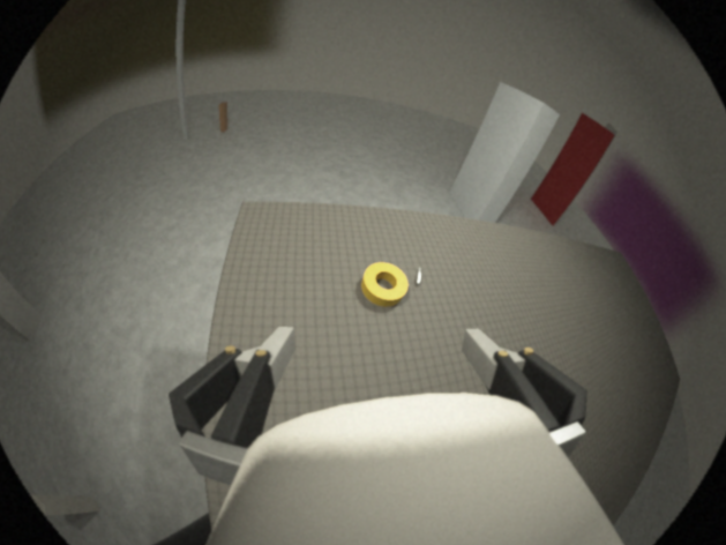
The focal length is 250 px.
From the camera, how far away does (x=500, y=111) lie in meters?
1.215

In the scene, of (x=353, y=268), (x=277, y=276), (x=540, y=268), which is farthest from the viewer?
(x=540, y=268)

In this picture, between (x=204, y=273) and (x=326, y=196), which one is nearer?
(x=204, y=273)

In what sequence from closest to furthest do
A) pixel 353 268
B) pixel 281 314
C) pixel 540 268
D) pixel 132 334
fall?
pixel 281 314
pixel 353 268
pixel 540 268
pixel 132 334

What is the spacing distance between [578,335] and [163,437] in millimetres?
1269

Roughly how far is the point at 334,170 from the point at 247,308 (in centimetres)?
166.1

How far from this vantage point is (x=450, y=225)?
0.500m

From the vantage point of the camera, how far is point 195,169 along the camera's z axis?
147.4cm

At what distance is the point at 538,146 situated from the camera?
3.627 feet

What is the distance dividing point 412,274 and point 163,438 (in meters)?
0.986

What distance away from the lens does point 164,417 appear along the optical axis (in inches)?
22.84

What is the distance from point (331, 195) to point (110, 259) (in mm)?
1441

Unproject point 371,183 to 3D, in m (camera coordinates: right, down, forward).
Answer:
(0.059, -0.650, 1.725)

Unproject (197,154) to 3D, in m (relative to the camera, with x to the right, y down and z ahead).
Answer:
(-1.400, -1.006, 1.615)

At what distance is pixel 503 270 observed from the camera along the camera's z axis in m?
0.450

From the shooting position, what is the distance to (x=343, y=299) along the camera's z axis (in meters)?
0.334

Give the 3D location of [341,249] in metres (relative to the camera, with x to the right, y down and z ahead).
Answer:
(-0.035, -0.035, 0.389)

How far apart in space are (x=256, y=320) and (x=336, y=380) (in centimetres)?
12.2

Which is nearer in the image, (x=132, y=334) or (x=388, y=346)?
(x=388, y=346)

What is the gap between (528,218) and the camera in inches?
81.19

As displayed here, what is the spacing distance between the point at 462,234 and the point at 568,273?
370 millimetres

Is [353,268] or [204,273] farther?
[204,273]

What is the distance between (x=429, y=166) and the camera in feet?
7.112
